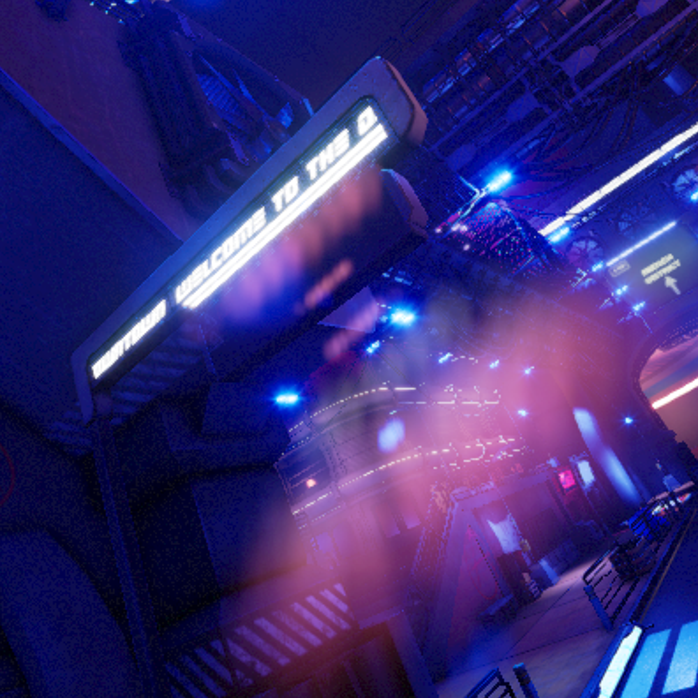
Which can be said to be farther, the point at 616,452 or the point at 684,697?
the point at 616,452

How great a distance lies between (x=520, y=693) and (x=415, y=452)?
2282 centimetres

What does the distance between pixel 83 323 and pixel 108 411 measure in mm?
2328

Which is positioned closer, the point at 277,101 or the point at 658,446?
the point at 277,101

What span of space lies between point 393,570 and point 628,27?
2273 centimetres

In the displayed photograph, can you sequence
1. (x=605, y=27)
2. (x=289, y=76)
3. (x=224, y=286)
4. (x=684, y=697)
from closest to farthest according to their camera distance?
1. (x=224, y=286)
2. (x=684, y=697)
3. (x=605, y=27)
4. (x=289, y=76)

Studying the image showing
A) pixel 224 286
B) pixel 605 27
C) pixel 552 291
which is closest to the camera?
pixel 224 286

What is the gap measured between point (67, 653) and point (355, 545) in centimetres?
2928

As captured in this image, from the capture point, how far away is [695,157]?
49267mm

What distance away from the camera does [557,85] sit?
63.6ft

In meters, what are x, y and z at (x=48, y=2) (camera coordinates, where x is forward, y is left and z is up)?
(7.88, 4.46, 5.15)

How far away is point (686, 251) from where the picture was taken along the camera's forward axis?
154 feet

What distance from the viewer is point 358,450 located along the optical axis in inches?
1415

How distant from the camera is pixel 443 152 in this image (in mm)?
21680

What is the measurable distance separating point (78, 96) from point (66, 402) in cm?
501

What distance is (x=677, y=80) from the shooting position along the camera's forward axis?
52148 mm

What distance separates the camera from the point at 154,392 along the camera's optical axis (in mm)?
9242

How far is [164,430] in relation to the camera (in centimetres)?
927

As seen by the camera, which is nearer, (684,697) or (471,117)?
(684,697)

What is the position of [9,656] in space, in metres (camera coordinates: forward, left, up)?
(8.17, 4.74, -4.24)

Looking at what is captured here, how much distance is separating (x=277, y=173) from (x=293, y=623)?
7159 millimetres

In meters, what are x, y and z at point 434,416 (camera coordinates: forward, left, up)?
(43.54, -6.44, -4.94)

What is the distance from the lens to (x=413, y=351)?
148 feet
